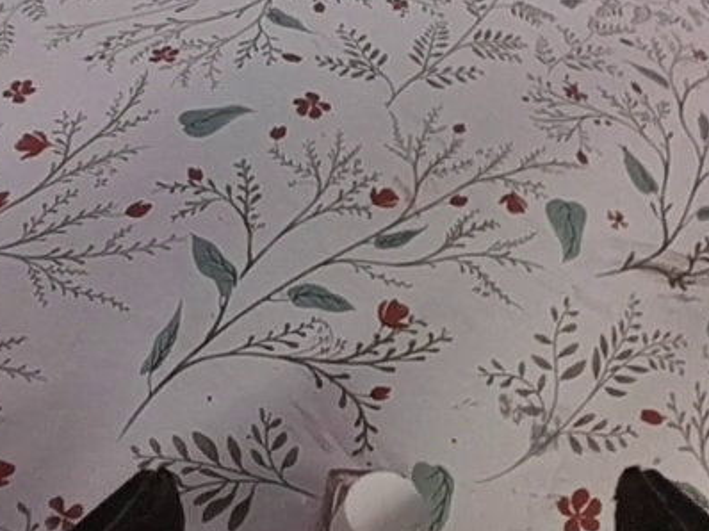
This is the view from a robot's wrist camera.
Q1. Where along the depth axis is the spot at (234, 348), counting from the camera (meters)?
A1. 0.198 meters

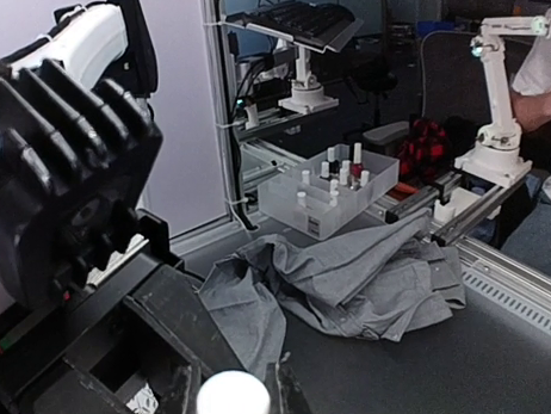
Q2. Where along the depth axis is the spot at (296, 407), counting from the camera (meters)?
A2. 0.076 meters

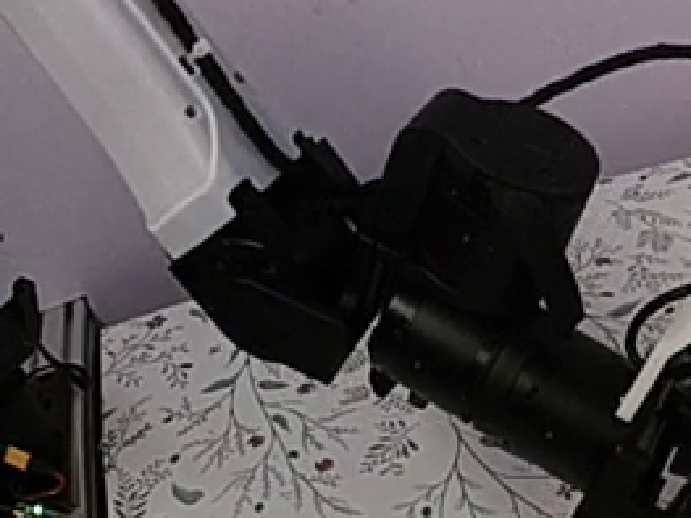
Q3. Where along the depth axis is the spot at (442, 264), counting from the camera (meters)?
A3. 0.323 meters

